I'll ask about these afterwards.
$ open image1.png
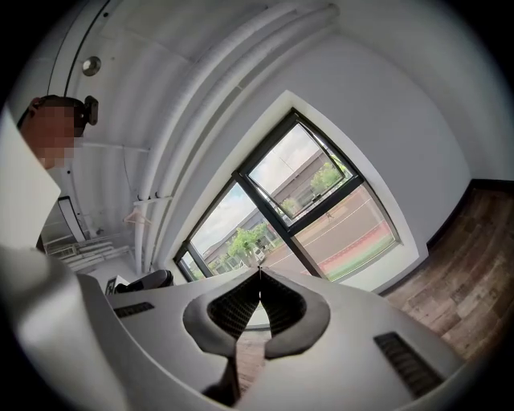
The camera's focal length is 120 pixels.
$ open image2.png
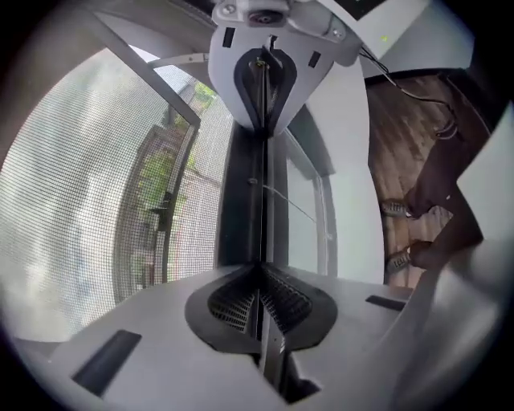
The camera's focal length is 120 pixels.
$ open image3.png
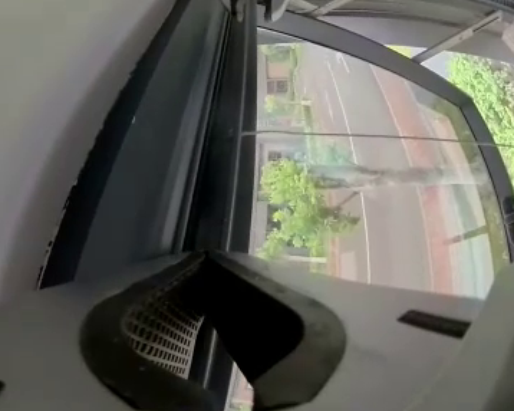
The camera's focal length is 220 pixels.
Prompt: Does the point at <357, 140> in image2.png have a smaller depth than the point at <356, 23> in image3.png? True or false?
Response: false

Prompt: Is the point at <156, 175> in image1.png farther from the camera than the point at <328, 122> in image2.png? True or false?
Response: true

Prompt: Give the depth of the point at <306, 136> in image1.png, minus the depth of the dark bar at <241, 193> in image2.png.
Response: 38 inches

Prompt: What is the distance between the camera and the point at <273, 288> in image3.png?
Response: 3 inches

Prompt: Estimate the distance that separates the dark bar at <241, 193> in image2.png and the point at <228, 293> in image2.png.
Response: 3 inches

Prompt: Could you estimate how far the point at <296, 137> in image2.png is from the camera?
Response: 21 inches

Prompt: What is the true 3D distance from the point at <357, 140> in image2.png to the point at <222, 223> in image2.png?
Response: 28 inches

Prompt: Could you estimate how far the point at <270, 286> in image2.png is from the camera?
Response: 3 inches

